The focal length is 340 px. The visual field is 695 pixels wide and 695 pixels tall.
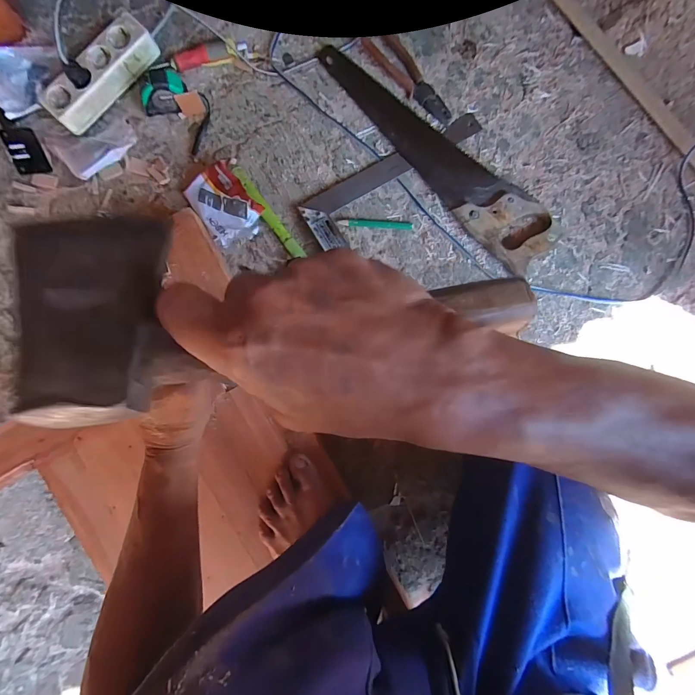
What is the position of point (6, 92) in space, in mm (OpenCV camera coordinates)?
(-546, -408, 549)

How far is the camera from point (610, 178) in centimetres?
59.2

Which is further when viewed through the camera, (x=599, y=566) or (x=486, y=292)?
(x=599, y=566)

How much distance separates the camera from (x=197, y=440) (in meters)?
0.298

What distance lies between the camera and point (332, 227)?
0.568 metres

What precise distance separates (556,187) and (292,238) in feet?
1.541

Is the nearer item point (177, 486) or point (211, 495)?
point (177, 486)

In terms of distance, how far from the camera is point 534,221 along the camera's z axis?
589 mm

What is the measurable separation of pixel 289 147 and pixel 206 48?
0.206 metres

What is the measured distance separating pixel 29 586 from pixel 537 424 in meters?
0.804

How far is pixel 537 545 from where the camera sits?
348 mm

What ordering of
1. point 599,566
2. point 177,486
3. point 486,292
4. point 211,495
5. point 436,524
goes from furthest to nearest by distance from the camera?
point 436,524
point 211,495
point 599,566
point 177,486
point 486,292

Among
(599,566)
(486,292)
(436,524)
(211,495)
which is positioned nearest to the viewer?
(486,292)

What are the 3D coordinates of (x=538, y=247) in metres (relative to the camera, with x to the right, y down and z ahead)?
(0.319, -0.166, 0.571)

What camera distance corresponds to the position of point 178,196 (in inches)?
23.11

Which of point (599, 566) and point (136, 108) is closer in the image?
point (599, 566)

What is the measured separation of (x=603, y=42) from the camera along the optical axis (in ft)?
1.922

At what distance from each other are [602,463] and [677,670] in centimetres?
72.2

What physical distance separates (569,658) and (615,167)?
710 millimetres

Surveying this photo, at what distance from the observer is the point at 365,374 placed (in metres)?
0.142

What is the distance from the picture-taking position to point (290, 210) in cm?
58.4

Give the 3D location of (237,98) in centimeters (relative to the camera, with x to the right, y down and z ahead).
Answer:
(-19.1, -43.2, 59.4)

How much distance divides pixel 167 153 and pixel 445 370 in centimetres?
66.0
